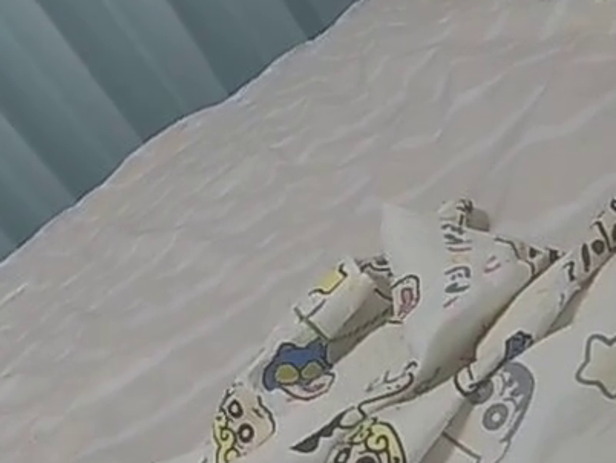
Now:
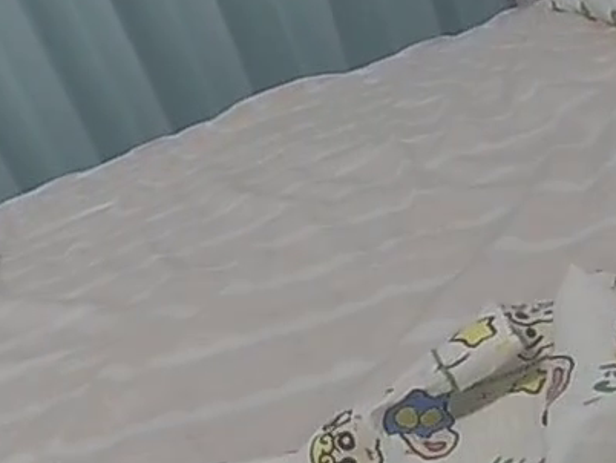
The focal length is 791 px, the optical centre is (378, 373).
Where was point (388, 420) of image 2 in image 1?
[267, 378]
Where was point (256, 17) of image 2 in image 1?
[134, 81]
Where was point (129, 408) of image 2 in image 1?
[63, 450]
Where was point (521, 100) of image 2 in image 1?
[374, 78]
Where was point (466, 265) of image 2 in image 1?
[335, 235]
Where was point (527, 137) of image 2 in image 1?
[382, 108]
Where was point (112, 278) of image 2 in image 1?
[36, 345]
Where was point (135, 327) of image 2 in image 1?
[60, 380]
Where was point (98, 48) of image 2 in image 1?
out of view
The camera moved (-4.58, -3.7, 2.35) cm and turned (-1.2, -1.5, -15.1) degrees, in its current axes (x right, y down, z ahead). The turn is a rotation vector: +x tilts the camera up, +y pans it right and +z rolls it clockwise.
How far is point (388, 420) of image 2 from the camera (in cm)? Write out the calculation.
Match in image 1: (267, 378)
Lens distortion: small
Corrected for the turn = (267, 378) rotated by (1.2, 1.5, 15.1) degrees = (292, 335)
Shift in x = 292 − 388 = -96 px
Pixels from centre = 292 − 378 = -86 px
Depth = (focal length × move right − pixels from centre × move ahead) ÷ shift = (791 × (-4.58) − (-86) × 2.35) ÷ (-96) = (-3622.78 − (-202.1)) ÷ (-96) = -3420.68 ÷ (-96) = 35.6 cm
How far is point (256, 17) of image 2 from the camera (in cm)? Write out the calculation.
Match in image 1: (134, 81)
Lens distortion: too large to triangulate
Depth by eye ≈ 147.6 cm
